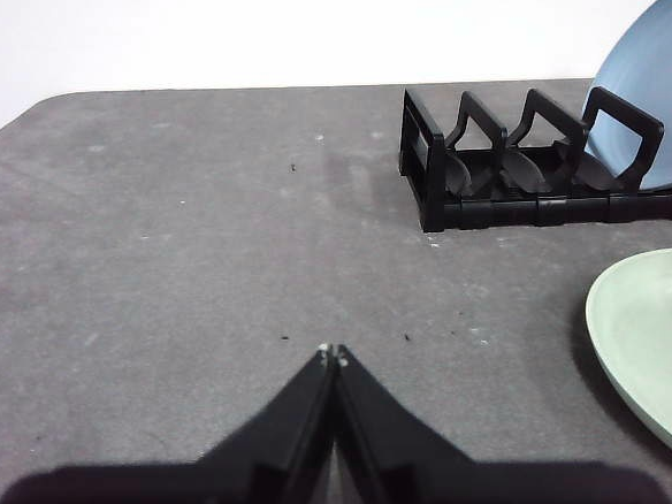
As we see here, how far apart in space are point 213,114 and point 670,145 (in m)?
0.486

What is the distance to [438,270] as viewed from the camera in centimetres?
36.9

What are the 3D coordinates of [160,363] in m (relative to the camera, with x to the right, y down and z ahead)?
(-0.100, 0.063, 0.296)

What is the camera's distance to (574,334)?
0.314 m

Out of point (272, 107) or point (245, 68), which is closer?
point (272, 107)

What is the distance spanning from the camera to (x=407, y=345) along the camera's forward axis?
12.06 inches

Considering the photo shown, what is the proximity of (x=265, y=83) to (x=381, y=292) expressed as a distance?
505 millimetres

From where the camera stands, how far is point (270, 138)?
1.908 ft

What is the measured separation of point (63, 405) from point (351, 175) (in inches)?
12.50

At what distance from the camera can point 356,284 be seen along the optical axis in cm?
35.6

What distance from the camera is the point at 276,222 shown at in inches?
16.84

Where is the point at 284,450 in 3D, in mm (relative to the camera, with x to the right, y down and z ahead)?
(-8, 31, 81)

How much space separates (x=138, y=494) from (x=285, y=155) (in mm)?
504

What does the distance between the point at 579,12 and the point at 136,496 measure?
33.38 inches

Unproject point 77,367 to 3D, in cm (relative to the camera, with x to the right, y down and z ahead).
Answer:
(-14.5, 6.5, 29.4)

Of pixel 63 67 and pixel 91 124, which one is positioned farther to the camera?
pixel 63 67

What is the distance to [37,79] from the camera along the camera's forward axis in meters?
0.726

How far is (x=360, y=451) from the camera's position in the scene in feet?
0.281

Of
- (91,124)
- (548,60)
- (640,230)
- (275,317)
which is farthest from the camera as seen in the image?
(548,60)

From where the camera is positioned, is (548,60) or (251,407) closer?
(251,407)

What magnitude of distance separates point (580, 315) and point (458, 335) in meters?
0.081

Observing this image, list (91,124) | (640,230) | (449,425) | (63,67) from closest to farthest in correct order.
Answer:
(449,425) < (640,230) < (91,124) < (63,67)

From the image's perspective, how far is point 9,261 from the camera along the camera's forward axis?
0.383m
